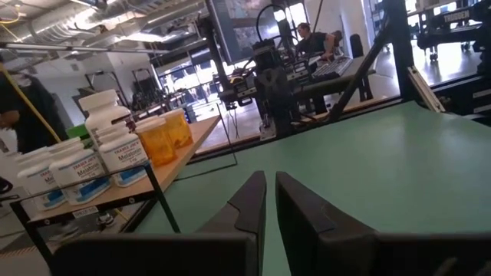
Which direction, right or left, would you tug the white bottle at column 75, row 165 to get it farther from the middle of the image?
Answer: Left
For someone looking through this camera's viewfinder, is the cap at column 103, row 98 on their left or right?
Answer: Left
